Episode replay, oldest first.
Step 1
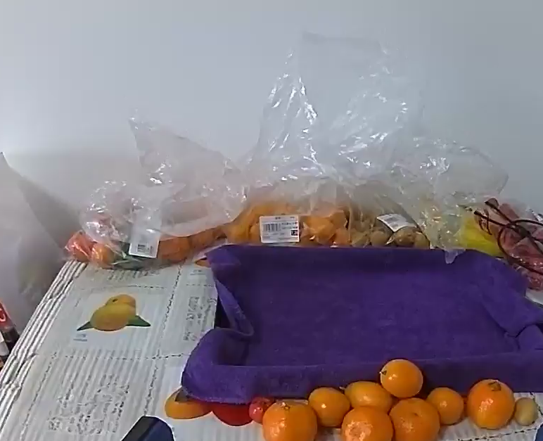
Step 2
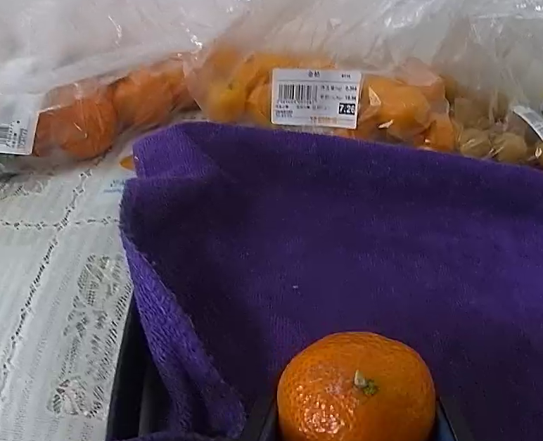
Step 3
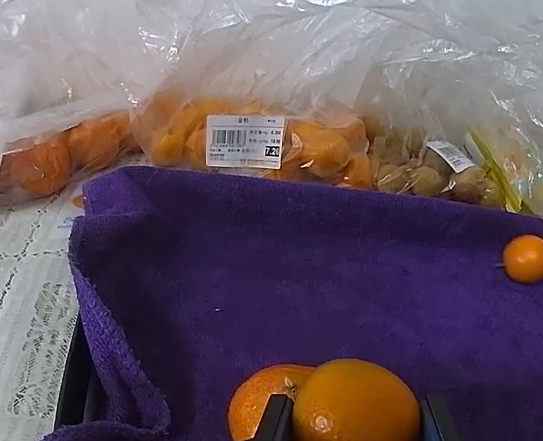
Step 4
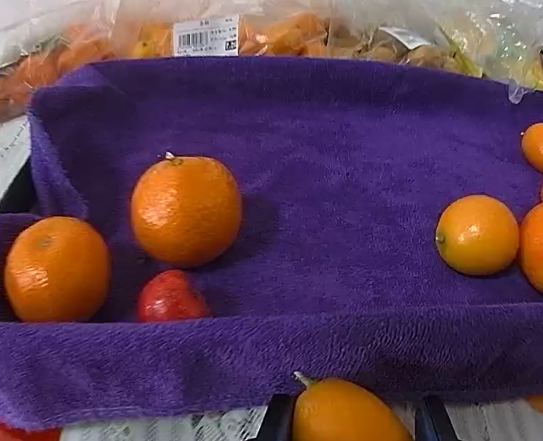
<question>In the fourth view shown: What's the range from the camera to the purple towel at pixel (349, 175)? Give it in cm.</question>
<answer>21.7cm.</answer>
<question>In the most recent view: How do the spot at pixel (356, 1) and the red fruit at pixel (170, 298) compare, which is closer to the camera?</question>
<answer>The red fruit at pixel (170, 298).</answer>
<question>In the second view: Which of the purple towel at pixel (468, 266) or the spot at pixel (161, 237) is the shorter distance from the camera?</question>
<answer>The spot at pixel (161, 237).</answer>
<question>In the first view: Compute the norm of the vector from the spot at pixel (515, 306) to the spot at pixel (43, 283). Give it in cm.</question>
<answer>66.2cm.</answer>
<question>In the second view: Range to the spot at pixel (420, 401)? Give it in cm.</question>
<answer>9.1cm.</answer>
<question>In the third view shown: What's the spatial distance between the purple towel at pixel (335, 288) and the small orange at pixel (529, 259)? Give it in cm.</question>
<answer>13.2cm.</answer>
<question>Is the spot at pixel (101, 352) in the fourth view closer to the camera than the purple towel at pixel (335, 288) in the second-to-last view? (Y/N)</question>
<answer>Y.</answer>
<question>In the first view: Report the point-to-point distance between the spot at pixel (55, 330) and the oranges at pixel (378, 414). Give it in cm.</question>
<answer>36.7cm.</answer>
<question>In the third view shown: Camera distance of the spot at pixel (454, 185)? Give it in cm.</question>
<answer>29.9cm.</answer>
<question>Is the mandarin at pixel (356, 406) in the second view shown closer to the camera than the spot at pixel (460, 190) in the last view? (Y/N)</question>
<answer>Y.</answer>
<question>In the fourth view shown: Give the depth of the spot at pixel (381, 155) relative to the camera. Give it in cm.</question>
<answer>23.5cm.</answer>
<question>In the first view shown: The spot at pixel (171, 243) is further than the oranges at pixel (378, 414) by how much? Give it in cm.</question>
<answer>25.4cm.</answer>
